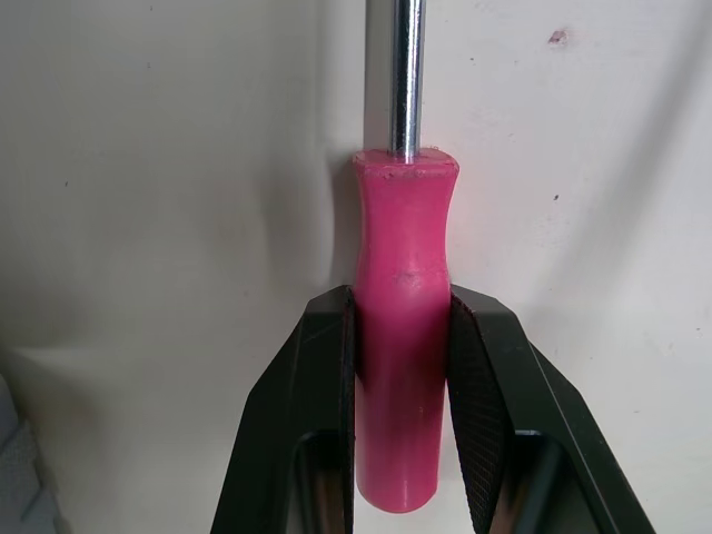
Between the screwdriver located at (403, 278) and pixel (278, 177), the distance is 3.2 centimeters.
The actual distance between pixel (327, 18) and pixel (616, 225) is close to 7.5 centimeters.
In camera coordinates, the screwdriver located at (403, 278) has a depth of 8.4 centimeters.
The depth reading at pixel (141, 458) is 11.9 centimeters.
